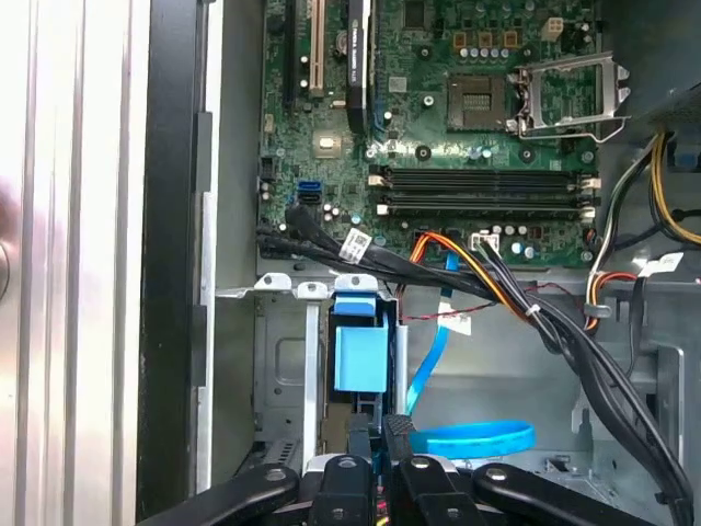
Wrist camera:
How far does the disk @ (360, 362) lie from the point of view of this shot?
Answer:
0.177 metres
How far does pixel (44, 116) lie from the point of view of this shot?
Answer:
0.352 metres
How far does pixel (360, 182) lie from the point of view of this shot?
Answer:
0.319 metres
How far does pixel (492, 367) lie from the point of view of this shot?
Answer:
0.330 metres
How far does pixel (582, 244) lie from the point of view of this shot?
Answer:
0.310 metres
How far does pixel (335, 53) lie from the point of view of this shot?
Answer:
0.316 metres
